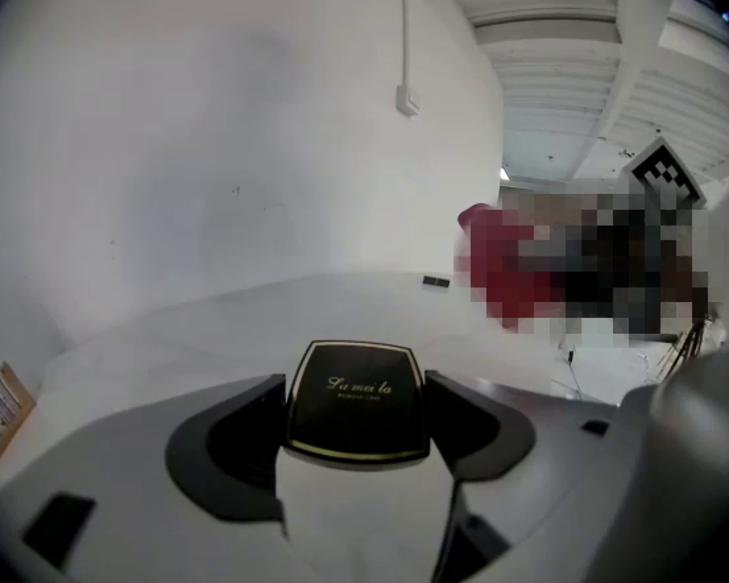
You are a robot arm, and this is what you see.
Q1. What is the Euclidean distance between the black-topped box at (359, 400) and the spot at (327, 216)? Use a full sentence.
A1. The spot at (327, 216) lies at a distance from the black-topped box at (359, 400) of about 461 millimeters.

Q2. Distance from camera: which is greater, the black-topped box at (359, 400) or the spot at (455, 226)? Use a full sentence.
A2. Between the black-topped box at (359, 400) and the spot at (455, 226), the one lying at greater depth is the spot at (455, 226).

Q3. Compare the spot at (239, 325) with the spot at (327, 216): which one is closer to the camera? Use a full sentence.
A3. The spot at (239, 325) and the spot at (327, 216) differ in depth, and the closer of them is the spot at (239, 325).

